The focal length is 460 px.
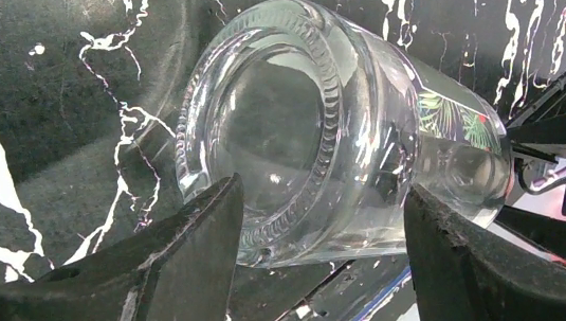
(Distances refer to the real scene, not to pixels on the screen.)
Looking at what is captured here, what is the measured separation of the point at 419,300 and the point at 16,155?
135 millimetres

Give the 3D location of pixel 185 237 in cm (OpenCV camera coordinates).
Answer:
(-1.9, 1.5, 9.6)

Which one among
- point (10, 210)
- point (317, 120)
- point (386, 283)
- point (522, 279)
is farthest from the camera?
point (386, 283)

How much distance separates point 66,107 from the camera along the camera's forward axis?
16.2 cm

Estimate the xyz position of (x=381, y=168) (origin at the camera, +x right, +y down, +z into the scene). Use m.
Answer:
(0.033, 0.003, 0.151)

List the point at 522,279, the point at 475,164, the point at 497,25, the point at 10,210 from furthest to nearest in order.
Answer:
the point at 497,25, the point at 475,164, the point at 10,210, the point at 522,279

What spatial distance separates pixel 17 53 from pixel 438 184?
0.512 feet

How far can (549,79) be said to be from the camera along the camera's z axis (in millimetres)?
444

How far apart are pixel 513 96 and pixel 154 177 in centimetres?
34.1

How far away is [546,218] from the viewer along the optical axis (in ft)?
0.797

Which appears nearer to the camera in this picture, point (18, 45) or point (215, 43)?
point (18, 45)

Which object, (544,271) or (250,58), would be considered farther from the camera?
(250,58)

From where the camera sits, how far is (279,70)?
154mm

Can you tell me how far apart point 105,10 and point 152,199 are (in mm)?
80

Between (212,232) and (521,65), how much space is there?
0.367 m

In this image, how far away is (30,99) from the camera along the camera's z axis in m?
0.155

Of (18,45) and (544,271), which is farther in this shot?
(18,45)

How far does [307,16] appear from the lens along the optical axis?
5.93 inches

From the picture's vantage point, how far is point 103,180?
0.183 meters

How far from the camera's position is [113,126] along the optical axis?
6.94 inches

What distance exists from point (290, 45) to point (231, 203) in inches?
2.25

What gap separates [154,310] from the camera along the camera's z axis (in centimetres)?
8.0

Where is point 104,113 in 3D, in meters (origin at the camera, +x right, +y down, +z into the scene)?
(-0.064, -0.017, 0.172)
